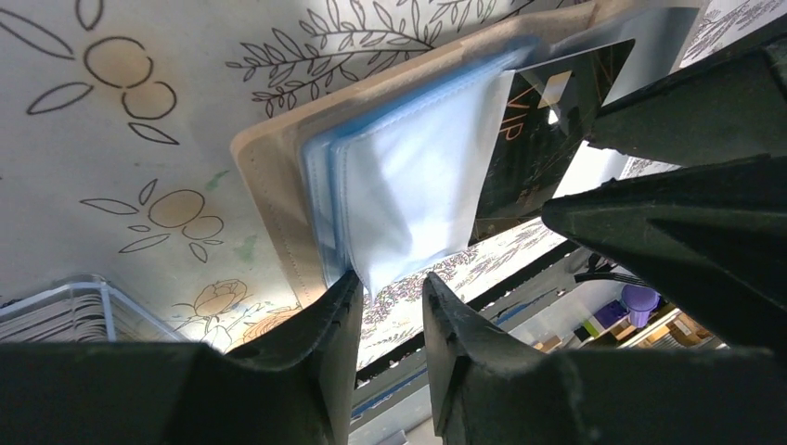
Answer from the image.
Input: If the gripper closed right now aiming at the black VIP card at (561, 88), on which side of the gripper, from the camera's view, would the black VIP card at (561, 88) be left behind, right or left?
Output: Right.
Input: Which side edge of the image, right or left, would the black VIP card at (561, 88) reach first if pushed sideways along the shortest route out?
Output: Right.
